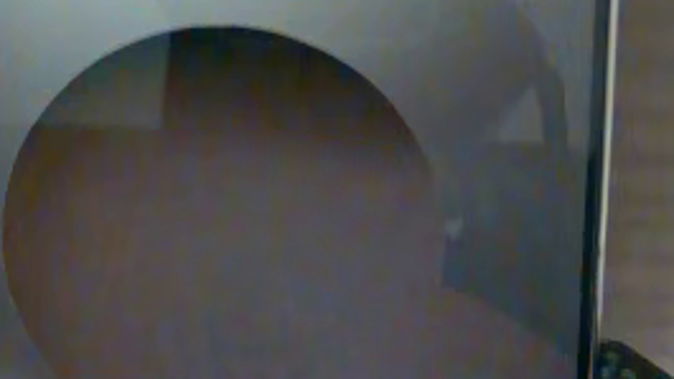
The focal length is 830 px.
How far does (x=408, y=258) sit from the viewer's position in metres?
0.092

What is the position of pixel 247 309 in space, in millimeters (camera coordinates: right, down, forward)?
(-10, 13, 92)

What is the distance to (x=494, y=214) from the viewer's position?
0.091m

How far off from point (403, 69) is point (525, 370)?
37 mm

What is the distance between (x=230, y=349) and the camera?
0.093m

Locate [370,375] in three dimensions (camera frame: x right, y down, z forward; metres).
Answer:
(0.003, 0.020, 0.095)

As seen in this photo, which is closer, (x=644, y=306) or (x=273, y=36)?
(x=273, y=36)

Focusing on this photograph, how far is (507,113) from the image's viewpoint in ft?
0.289

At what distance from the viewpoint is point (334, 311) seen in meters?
0.093

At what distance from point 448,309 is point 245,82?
3.3cm

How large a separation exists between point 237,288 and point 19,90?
0.104ft

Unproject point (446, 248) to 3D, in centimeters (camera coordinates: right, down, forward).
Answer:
(1.1, 0.6, 9.2)

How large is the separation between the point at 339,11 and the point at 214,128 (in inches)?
0.69

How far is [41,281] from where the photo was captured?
0.089 m

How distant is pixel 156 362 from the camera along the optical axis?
0.304 feet

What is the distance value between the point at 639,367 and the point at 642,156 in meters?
0.023

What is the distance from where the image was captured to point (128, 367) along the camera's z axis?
9.3 centimetres

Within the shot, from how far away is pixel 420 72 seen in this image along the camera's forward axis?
86 millimetres

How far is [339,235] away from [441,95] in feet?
0.060
